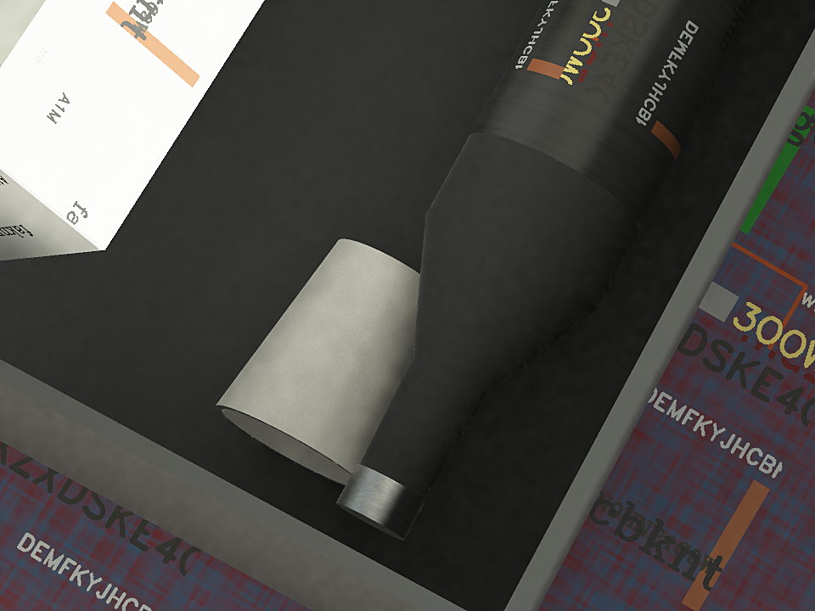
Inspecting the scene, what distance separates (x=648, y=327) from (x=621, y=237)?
88mm

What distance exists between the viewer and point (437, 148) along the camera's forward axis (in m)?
1.165

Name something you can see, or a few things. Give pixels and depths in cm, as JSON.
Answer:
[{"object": "cup", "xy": [330, 362], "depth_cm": 108.0}]

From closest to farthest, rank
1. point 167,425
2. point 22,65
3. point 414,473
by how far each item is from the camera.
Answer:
point 22,65 < point 414,473 < point 167,425

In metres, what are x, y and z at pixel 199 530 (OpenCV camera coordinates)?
(-0.079, 0.085, 1.057)

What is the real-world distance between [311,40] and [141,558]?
0.752 ft

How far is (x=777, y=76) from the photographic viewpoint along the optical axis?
117.2 centimetres

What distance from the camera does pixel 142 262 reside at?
1.155 meters

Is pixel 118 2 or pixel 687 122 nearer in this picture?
pixel 118 2

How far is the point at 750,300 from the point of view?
115.4 centimetres

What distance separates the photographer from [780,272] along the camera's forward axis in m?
1.157

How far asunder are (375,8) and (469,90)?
0.176ft

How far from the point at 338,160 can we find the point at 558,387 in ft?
0.434

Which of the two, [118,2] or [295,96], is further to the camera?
[295,96]

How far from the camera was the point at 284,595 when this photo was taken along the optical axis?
1128mm

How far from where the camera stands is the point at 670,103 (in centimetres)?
106.8

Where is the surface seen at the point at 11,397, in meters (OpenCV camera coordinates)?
(-0.135, 0.031, 0.953)

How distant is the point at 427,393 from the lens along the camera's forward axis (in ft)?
3.486
